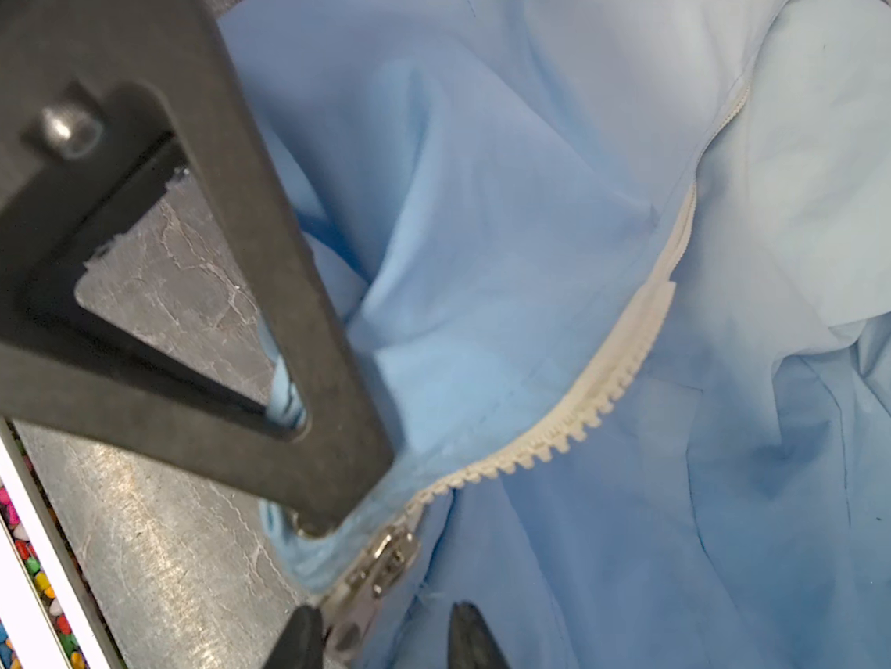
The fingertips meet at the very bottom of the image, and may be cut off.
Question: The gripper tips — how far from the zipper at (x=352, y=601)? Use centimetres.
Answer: 0.7

